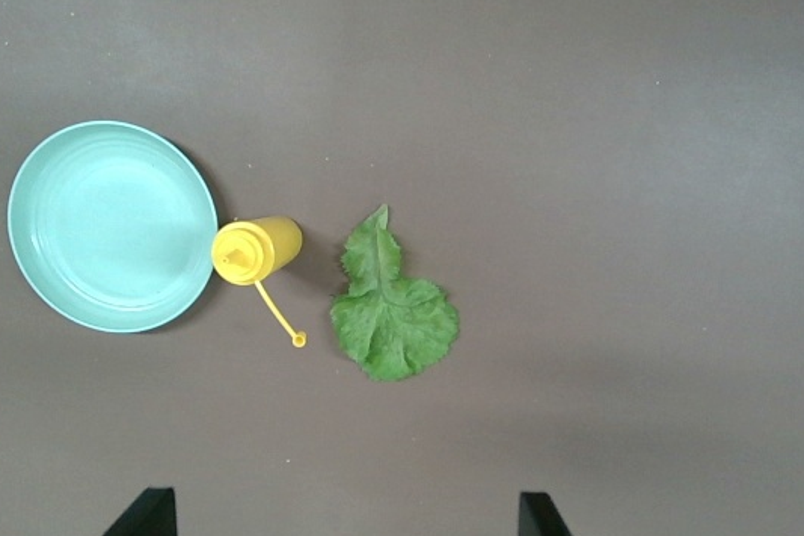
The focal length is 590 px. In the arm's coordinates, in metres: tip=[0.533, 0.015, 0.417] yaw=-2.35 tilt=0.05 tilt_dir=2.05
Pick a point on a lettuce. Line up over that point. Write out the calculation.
Lettuce: pixel (388, 307)
Spot straight below the gripper: (381, 287)
Gap right in the picture ~ 0.006 m
Gap up in the picture ~ -0.020 m
Picture right, in the arm's axes = (cos(yaw), sin(yaw)) = (cos(-2.35), sin(-2.35)) = (-0.703, -0.711)
Picture up, in the arm's axes = (-sin(yaw), cos(yaw)) = (0.711, -0.703)
Move = gap right * picture right + gap up * picture up = 0.006 * (-0.703, -0.711) + (-0.020) * (0.711, -0.703) = (-0.018, 0.010) m
Target = tip + move = (0.533, 0.015) + (-0.018, 0.010) = (0.515, 0.025) m
Length of the move = sqrt((-0.018)**2 + 0.010**2) = 0.021 m
Already lined up (within 0.02 m)? 0.021 >= 0.02, so no
